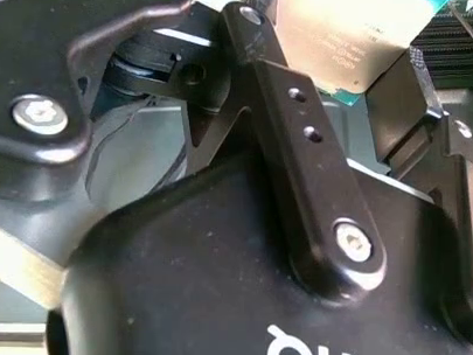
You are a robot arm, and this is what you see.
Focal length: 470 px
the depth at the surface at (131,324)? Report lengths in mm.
50
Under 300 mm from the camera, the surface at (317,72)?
Yes
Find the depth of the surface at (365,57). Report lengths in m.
0.134
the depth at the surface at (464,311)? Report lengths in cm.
6.3
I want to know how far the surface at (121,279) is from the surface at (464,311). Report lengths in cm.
4.7
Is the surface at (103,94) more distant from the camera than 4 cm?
Yes
